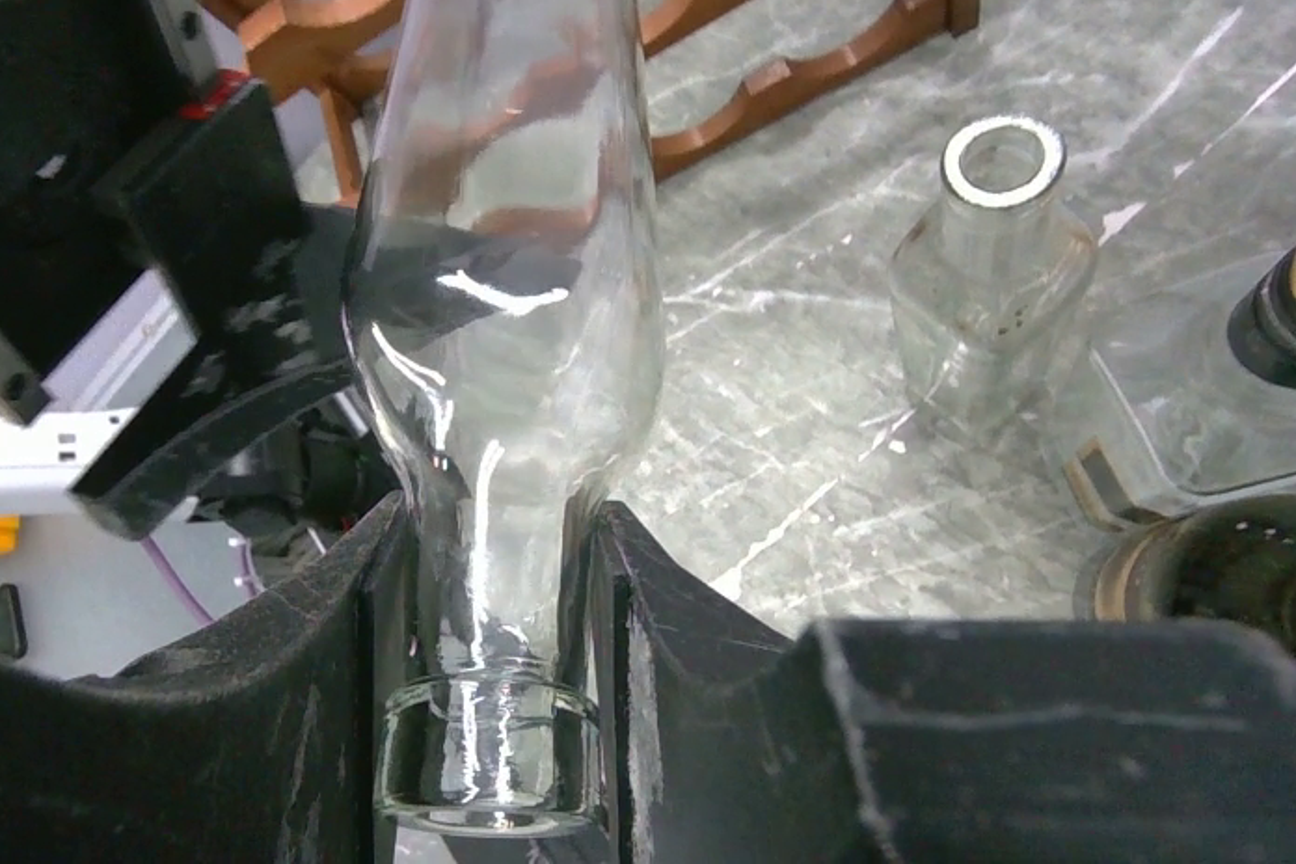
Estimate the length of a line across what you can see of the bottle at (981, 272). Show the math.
Actual size ~ 6.3 cm
Edges: (903, 238), (1075, 314)
Size in the image = sqrt((1075 - 903)**2 + (314 - 238)**2) = 188 px
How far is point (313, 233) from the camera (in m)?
0.21
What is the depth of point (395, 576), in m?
0.12
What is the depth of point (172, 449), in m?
0.18
